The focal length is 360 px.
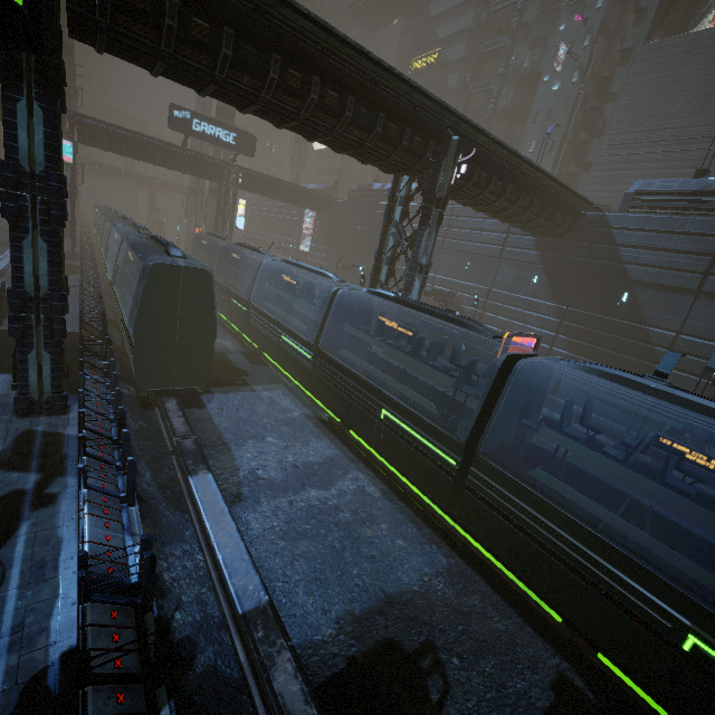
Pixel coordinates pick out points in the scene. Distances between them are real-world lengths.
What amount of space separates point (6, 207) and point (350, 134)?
33.5 feet

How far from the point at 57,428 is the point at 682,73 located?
4475 centimetres

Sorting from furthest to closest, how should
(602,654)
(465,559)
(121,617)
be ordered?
(465,559) → (602,654) → (121,617)

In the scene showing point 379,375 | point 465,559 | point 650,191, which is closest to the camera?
point 465,559

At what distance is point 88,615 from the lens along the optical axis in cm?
515

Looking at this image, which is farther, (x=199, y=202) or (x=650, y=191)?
(x=199, y=202)

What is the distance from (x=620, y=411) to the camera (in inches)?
852

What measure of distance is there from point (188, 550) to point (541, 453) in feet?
32.1

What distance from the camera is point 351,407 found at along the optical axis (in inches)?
540

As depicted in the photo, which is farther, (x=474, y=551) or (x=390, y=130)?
(x=390, y=130)

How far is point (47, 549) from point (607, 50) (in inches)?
2111

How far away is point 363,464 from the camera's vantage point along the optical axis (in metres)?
13.6

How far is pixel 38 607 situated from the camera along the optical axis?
5.76 meters

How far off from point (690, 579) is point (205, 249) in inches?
1372

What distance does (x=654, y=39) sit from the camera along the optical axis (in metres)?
31.1

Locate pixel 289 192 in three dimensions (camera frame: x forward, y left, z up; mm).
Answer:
(42000, 7941, 19359)

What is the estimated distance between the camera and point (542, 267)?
25.3 meters

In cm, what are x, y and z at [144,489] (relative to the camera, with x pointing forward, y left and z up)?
(926, 551, -343)

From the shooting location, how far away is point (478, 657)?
7.62m

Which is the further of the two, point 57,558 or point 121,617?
point 57,558

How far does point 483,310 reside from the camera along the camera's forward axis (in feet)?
95.1

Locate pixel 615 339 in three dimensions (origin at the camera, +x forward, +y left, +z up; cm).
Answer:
(2167, -1561, 112)

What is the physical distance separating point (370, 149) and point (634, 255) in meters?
17.4
